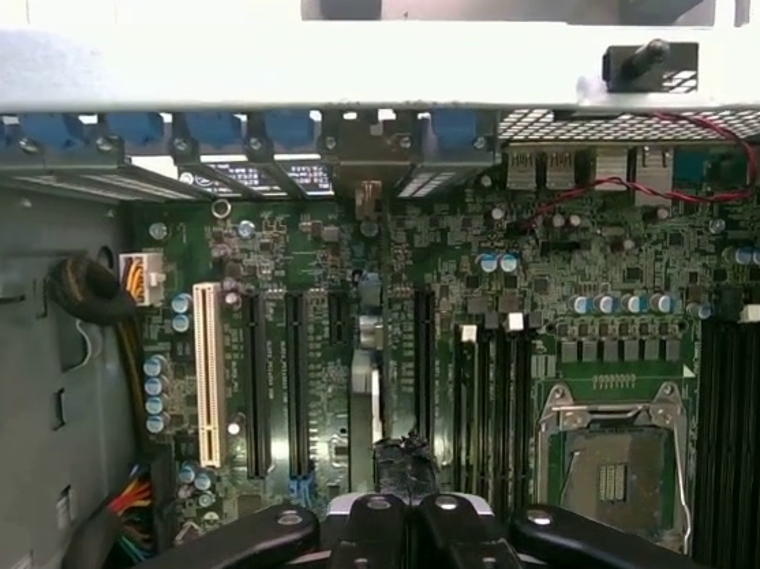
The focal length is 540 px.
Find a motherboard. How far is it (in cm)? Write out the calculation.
Pixel: (506, 326)
Endpoints: (145, 349), (702, 349)
Span in pixels = 702 − 145 = 557 px
True span ≈ 27.4 cm
Distance = focal length × true span / span in pixels = 540 × 27.4 / 557 = 26.6 cm
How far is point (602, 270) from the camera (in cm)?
26.2
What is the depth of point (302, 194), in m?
0.235
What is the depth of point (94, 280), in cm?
20.5
